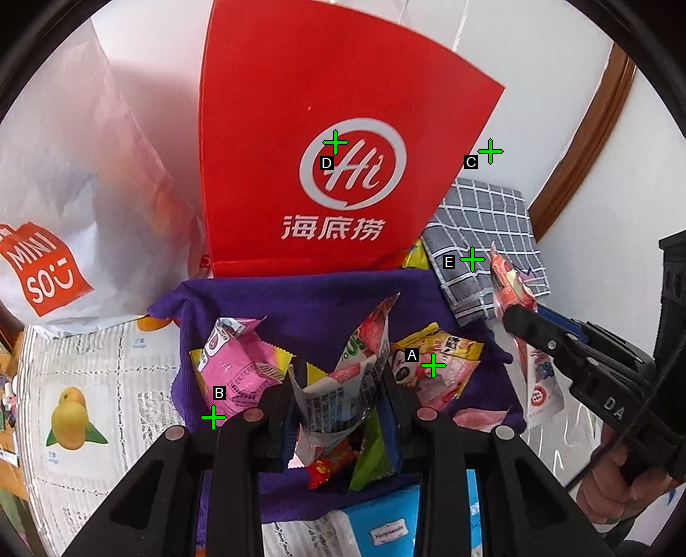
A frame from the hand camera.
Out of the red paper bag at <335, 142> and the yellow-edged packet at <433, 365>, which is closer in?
The red paper bag.
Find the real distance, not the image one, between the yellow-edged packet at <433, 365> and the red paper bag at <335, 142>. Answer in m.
Approximately 0.193 m.
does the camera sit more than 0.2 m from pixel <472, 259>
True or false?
True.
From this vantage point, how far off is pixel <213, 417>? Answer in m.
Approximately 0.179 m.
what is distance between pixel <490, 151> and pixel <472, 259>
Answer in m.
Approximately 0.216 m.
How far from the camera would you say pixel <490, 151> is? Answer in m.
Approximately 0.343 m.
